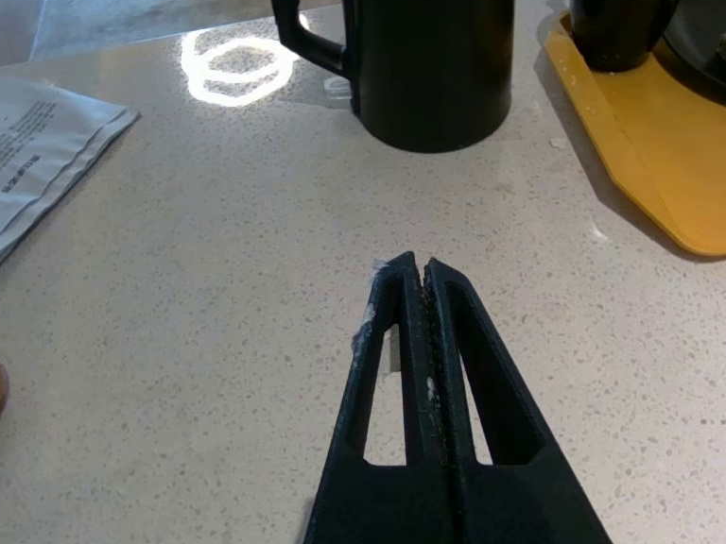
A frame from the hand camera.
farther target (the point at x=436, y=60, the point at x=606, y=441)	The point at x=436, y=60.
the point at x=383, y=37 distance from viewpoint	46 cm.
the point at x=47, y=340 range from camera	46 cm.
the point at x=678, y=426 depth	36 cm.
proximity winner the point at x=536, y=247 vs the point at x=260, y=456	The point at x=260, y=456.
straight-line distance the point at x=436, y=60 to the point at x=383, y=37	4 cm.
